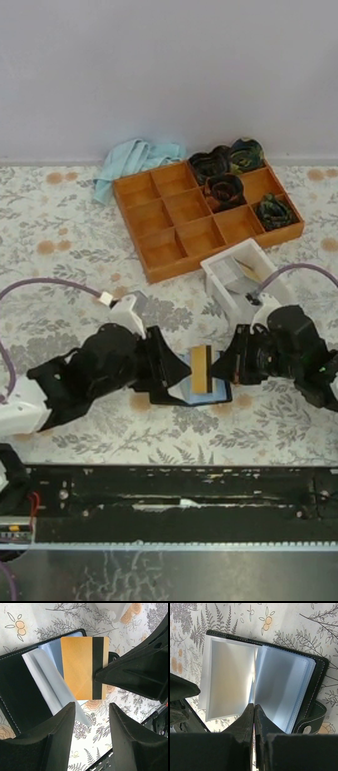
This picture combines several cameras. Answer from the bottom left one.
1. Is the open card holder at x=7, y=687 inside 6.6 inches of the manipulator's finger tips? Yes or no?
Yes.
